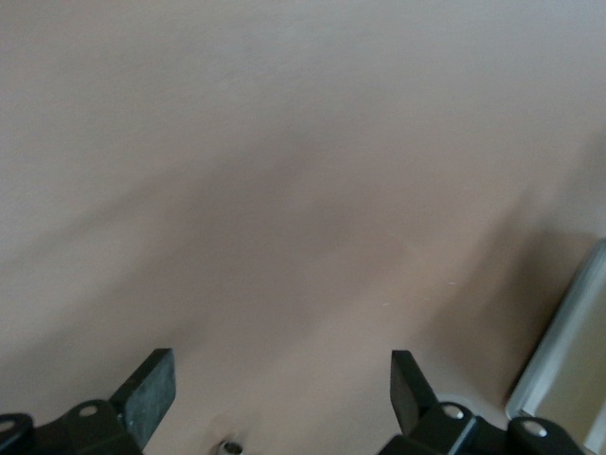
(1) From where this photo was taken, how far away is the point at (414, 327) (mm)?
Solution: 358 millimetres.
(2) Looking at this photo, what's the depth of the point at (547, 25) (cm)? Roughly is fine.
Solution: 36 centimetres.
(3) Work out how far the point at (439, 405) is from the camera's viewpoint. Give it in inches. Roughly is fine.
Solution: 4 inches.
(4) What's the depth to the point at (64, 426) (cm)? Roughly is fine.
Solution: 10 centimetres.
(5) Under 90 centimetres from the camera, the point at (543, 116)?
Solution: Yes.
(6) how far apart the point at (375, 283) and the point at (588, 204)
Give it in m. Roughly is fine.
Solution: 0.35 metres.
